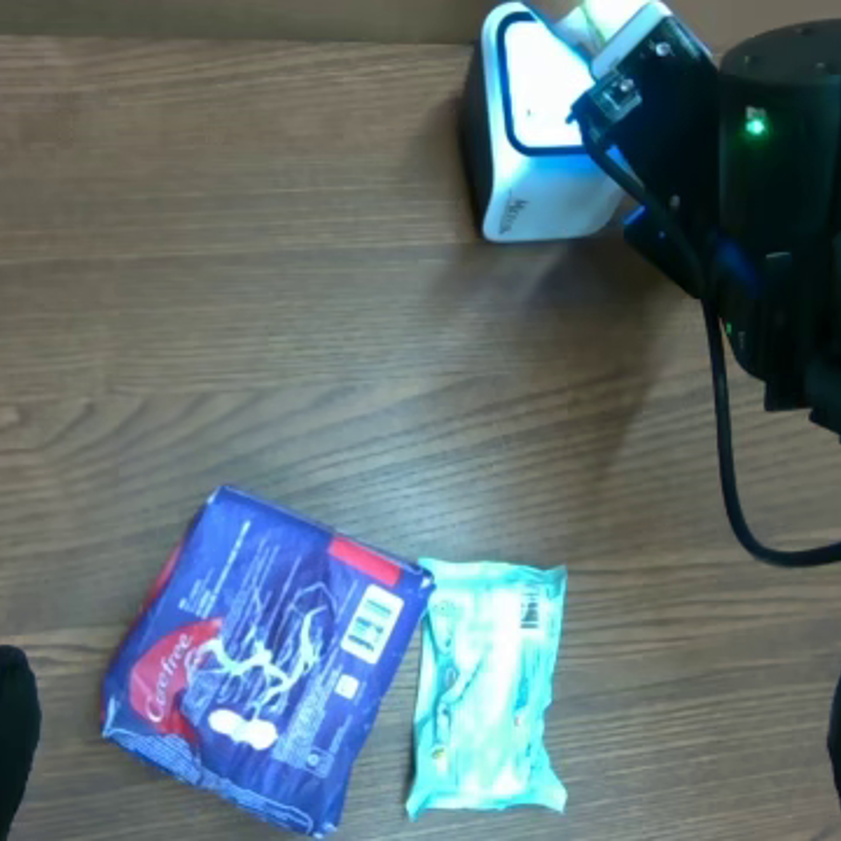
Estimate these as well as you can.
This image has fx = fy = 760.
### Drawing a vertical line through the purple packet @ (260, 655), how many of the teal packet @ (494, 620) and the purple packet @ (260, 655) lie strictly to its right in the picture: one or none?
One

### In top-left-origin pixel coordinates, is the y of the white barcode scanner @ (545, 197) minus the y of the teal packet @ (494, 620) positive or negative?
Negative

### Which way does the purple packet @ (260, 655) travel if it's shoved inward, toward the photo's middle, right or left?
Right

